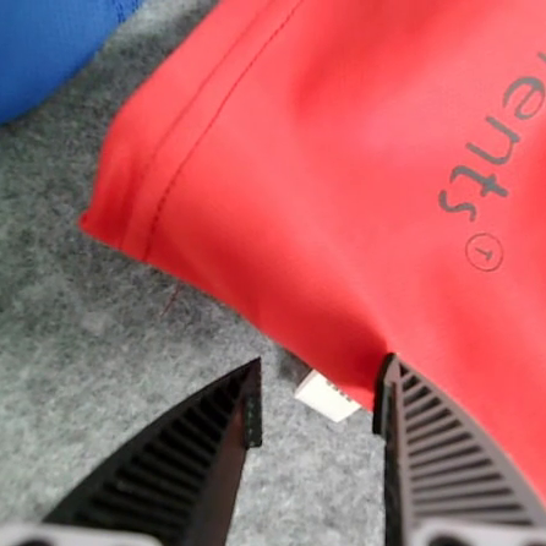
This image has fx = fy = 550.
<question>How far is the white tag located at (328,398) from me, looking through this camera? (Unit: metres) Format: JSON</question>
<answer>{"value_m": 0.148}</answer>
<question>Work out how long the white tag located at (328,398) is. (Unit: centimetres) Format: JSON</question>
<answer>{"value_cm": 1.6}</answer>
